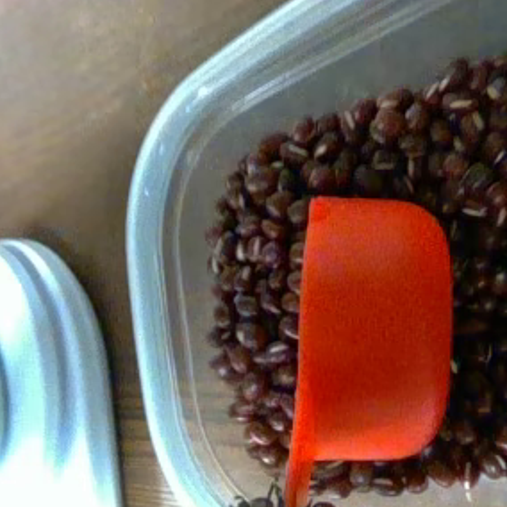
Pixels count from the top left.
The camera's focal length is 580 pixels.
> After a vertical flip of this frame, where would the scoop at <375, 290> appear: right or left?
Right
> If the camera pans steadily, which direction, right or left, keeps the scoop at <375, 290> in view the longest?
Right
